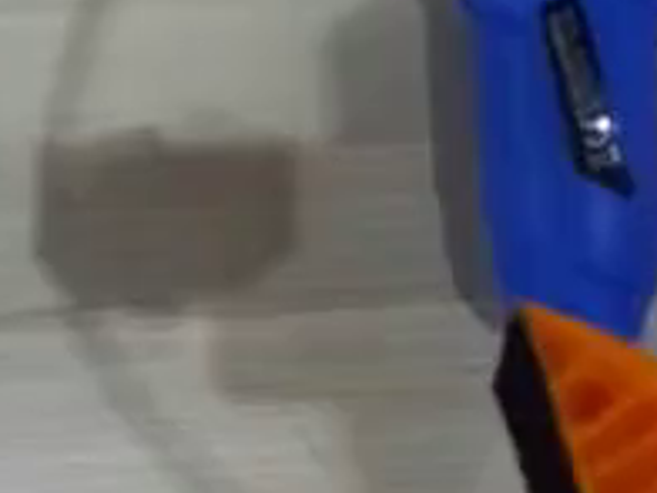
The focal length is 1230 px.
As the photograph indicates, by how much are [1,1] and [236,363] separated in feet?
0.401

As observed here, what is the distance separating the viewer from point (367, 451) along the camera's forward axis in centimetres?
36.4

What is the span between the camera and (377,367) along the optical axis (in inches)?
14.14

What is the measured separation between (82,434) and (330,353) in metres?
0.078

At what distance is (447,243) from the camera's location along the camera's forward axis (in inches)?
13.90

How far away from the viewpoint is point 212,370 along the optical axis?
14.05 inches

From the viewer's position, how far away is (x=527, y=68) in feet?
0.999

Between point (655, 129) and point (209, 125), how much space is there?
117 mm

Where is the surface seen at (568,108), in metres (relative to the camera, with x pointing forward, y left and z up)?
(0.304, -0.057, 0.033)

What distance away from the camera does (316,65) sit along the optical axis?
34.1cm

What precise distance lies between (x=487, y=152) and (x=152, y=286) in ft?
0.337

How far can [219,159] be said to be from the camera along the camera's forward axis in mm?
345

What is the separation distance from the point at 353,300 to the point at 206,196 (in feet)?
0.170

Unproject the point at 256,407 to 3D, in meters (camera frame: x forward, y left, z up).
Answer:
(0.360, 0.022, -0.048)

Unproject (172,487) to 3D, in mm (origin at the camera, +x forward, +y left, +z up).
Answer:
(363, 47, -73)

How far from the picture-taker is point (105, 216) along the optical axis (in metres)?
0.346

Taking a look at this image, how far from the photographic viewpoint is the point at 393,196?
0.350m
